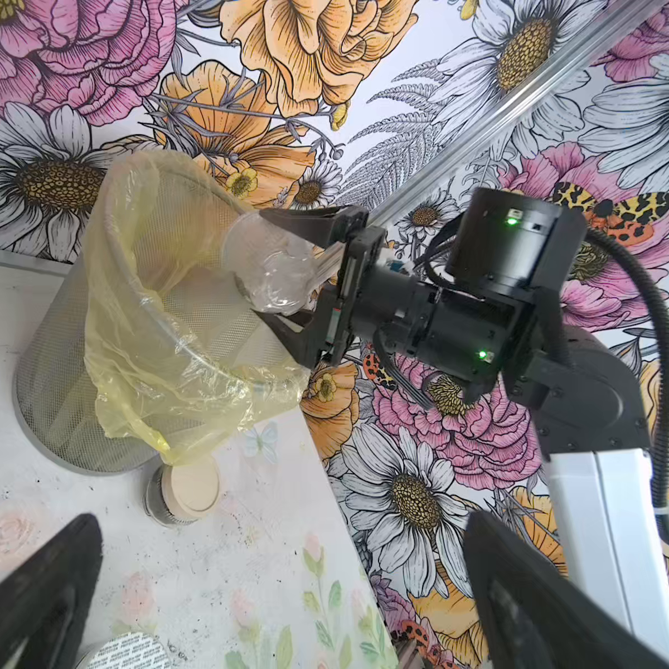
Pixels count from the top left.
Operator: Does the yellow plastic bag at (x=194, y=370) show up to the right of the hand in the frame?
Robot: no
Operator: relative to the tan lid at (x=190, y=481), is the yellow plastic bag at (x=194, y=370) down or up in the photo
Robot: up
Operator: To line up with the tan lid at (x=190, y=481), should the gripper slide right or left?
Robot: left
